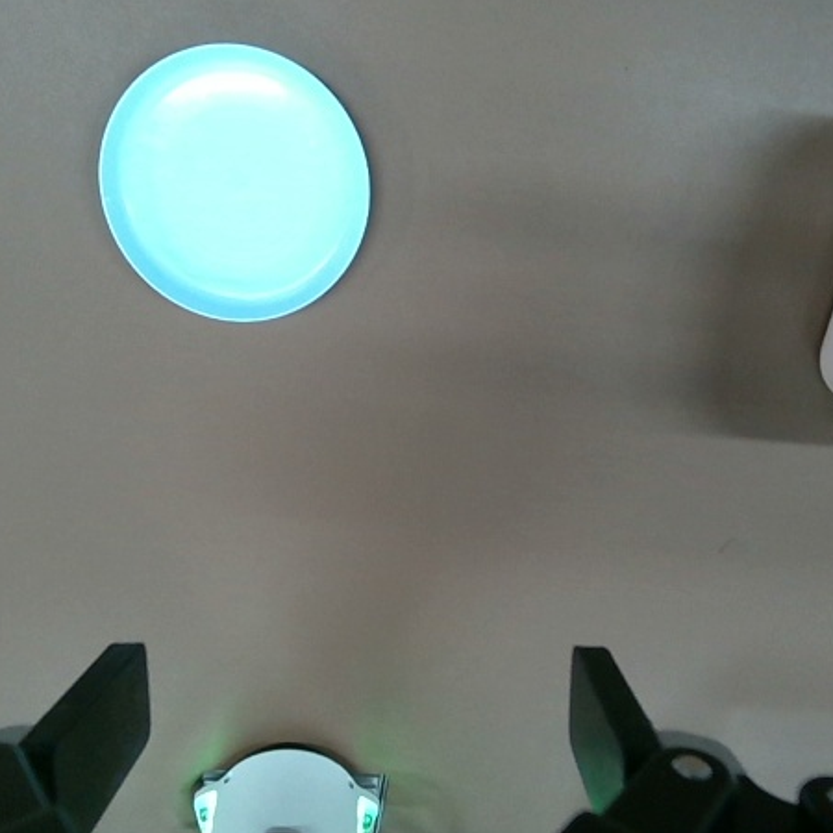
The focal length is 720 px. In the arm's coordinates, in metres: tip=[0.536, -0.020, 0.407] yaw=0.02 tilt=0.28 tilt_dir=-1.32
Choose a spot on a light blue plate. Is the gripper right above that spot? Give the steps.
Light blue plate: pixel (232, 167)
Going straight down, the gripper lands at: (353, 307)
Offset right in the image ≈ -0.080 m
Offset up in the image ≈ 0.105 m
Image right, in the arm's axes = (cos(yaw), sin(yaw)) = (cos(0.02), sin(0.02)) = (1.000, 0.020)
Image up, in the arm's axes = (-sin(yaw), cos(yaw)) = (-0.020, 1.000)
Move = offset right × image right + offset up × image up = -0.080 × (1.000, 0.020) + 0.105 × (-0.020, 1.000) = (-0.082, 0.103) m
Target = tip + move = (0.536, -0.020) + (-0.082, 0.103) = (0.454, 0.083) m
Length of the move = √((-0.082)² + 0.103²) = 0.132 m
Lined up (within 0.02 m)? 0.132 ≥ 0.02, so no
